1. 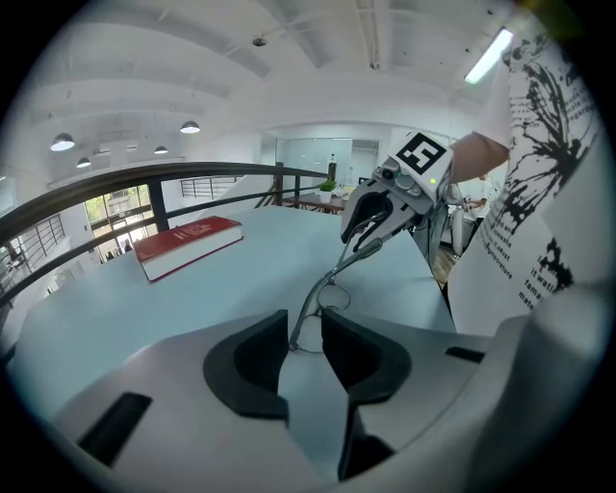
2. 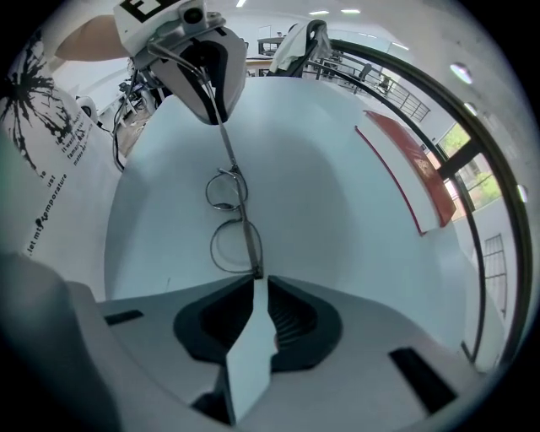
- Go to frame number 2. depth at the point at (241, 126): 21.9 cm.
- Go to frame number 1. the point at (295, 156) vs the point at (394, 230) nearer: The point at (394, 230).
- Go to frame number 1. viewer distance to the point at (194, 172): 59.2 cm.
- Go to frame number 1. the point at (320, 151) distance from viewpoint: 474.0 cm.
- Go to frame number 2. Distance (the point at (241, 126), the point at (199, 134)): 8.4 cm.
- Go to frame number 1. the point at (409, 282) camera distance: 27.4 cm.
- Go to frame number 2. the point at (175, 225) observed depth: 14.3 cm.
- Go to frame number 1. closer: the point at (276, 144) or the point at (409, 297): The point at (409, 297).
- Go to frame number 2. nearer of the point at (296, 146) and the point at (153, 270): The point at (153, 270).
